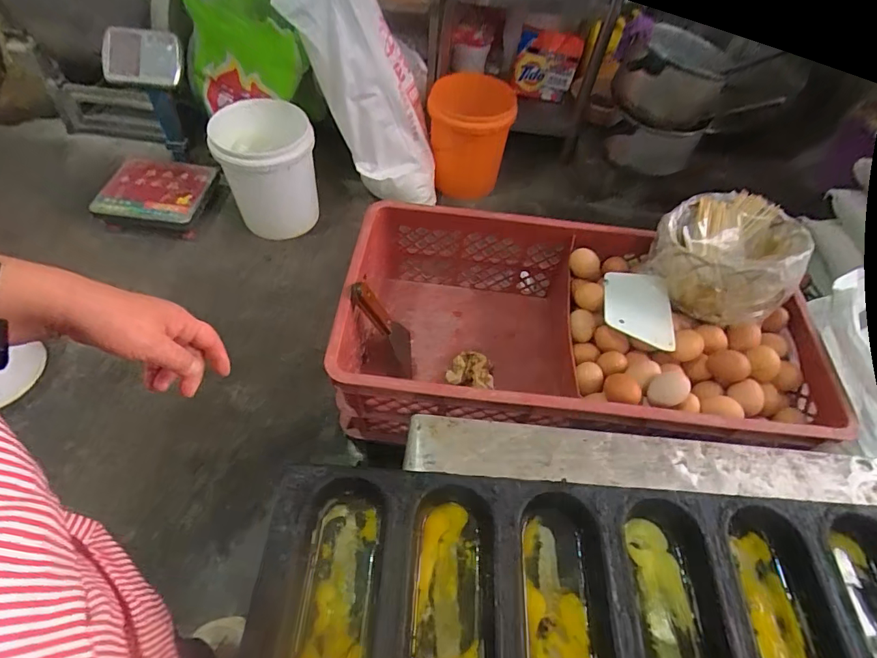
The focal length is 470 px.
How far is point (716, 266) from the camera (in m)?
0.605
